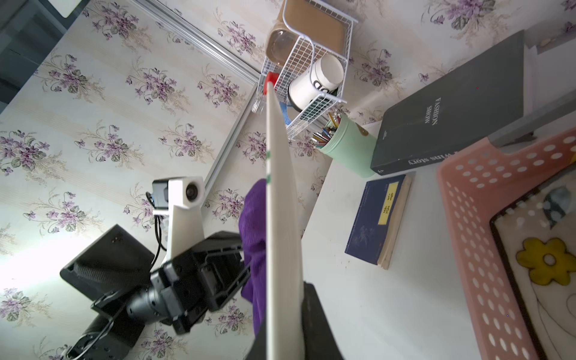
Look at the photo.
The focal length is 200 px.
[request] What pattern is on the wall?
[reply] The wall has a repeating pattern of purple flowers on a pale background.
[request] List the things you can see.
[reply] Books, pink basket, green cup with pens, white wire rack, purple cloth, robot arm, pale object up close
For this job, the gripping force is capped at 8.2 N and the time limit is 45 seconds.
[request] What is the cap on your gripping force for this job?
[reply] 8.2 N
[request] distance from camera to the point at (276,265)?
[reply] 6.6 centimeters
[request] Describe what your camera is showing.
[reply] A tilted view of a white surface with books, a pink basket, a green cup and a wire rack, with a pale object in front of the camera and a robot arm to the left against a floral wall.
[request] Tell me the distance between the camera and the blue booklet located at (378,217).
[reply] 45.1 centimeters
